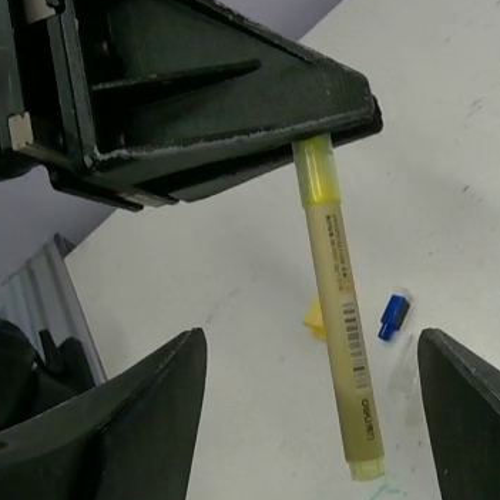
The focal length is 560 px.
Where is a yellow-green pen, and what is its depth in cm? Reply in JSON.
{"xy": [363, 448], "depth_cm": 15.0}
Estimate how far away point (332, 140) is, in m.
0.177
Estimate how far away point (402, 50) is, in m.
0.592
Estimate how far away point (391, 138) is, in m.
0.525
